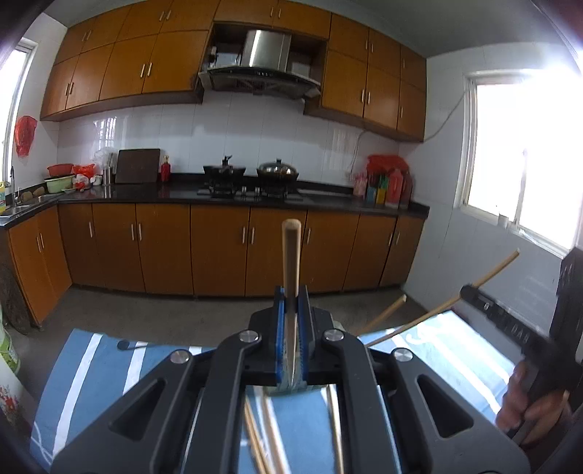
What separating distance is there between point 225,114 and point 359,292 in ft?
6.43

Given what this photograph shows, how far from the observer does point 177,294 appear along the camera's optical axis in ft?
4.78

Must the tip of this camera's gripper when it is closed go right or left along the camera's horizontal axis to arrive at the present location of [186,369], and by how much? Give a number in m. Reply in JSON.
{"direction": "left", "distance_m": 0.034}

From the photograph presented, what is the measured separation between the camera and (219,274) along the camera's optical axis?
1.49 m

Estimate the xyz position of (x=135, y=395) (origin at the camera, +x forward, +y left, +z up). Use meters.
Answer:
(0.042, 0.047, -0.047)

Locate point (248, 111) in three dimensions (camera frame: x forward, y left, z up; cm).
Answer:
(165.8, 36.0, 107.5)

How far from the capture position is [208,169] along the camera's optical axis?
1.43 metres

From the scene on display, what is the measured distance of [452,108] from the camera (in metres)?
1.35

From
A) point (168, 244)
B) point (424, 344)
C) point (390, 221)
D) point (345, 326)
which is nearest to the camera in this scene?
point (424, 344)

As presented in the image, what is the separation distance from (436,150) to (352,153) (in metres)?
0.83

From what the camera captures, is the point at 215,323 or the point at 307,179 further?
the point at 307,179

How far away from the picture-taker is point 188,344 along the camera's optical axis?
1127 millimetres

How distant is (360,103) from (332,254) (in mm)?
1240

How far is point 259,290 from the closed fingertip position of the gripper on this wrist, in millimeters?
1548

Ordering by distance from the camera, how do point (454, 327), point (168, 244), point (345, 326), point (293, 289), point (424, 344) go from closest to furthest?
point (293, 289)
point (424, 344)
point (454, 327)
point (168, 244)
point (345, 326)

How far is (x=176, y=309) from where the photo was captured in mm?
1391

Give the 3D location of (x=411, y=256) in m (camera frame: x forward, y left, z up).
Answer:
(1.909, -1.145, -0.174)

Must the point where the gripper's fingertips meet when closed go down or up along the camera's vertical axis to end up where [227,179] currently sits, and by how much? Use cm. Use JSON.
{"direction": "up", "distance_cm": 44.4}

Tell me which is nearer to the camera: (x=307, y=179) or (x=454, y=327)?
(x=454, y=327)

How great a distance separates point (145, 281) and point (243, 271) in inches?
29.38

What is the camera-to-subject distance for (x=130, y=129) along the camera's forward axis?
141.7cm

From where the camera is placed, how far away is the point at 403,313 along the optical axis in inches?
66.10

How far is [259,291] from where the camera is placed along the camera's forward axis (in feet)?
5.32

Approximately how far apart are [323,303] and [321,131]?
150.9 centimetres

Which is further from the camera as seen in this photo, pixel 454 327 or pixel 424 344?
pixel 454 327

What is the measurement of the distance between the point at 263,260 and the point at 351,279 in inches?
30.46

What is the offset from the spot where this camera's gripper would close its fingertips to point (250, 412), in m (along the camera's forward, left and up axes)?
(0.178, 0.072, -0.280)
